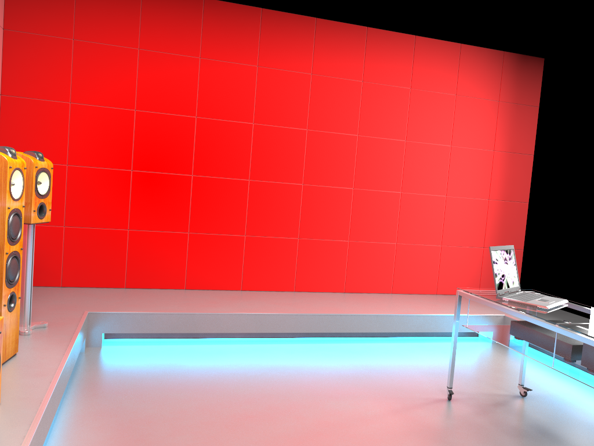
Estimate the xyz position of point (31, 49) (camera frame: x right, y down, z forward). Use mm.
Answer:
(-2075, -1354, 4021)

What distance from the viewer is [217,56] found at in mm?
4415

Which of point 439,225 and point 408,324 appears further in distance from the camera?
point 439,225

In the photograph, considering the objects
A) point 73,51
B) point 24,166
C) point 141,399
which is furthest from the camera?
point 73,51

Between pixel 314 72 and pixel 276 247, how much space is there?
1.62 m

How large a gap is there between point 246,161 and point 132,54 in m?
1.27

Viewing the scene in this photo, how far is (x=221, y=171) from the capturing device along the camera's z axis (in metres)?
4.51

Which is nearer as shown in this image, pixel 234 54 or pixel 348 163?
pixel 234 54

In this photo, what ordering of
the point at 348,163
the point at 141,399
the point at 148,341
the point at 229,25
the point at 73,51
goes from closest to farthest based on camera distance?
1. the point at 141,399
2. the point at 148,341
3. the point at 73,51
4. the point at 229,25
5. the point at 348,163

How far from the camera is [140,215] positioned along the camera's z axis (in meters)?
4.35

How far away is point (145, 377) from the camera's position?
3.11 metres

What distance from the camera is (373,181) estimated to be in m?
4.92

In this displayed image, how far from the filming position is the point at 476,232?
5281mm

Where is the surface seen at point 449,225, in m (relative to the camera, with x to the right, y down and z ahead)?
(1.54, 0.03, 5.19)

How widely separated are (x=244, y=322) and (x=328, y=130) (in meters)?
1.95

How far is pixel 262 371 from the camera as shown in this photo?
338cm

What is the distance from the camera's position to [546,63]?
17.4 ft

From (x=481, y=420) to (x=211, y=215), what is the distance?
8.83ft

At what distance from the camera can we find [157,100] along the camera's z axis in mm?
4314

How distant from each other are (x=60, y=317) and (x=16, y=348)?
2.42ft

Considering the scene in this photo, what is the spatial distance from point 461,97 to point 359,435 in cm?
365

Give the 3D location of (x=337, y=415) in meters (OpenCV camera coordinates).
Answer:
(0.22, 1.05, 2.80)

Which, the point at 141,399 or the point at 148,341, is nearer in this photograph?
the point at 141,399
